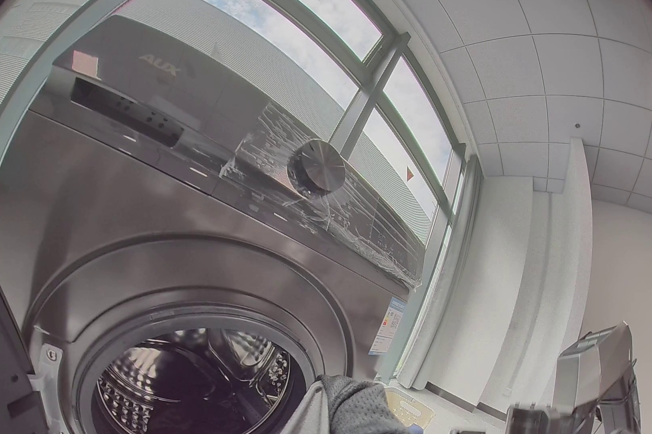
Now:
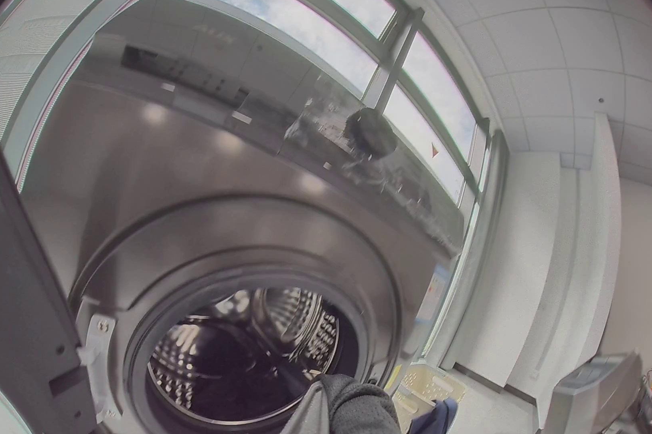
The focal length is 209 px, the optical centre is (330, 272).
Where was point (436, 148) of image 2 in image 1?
[411, 171]
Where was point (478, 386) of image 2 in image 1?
[450, 406]
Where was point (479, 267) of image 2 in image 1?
[450, 288]
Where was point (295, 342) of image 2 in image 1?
[255, 368]
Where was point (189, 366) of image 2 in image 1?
[147, 389]
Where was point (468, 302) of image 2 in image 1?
[440, 322]
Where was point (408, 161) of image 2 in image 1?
[362, 194]
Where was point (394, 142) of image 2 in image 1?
[342, 177]
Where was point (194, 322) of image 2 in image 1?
[153, 346]
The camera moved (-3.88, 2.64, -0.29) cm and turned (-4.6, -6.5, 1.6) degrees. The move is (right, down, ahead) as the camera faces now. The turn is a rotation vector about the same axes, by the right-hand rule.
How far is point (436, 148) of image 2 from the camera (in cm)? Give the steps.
In image 1: (411, 171)
Lens distortion: too large to triangulate
Depth by eye ≈ 150.0 cm
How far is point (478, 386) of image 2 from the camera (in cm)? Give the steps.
In image 1: (450, 406)
Lens distortion: too large to triangulate
Depth by eye ≈ 176.6 cm
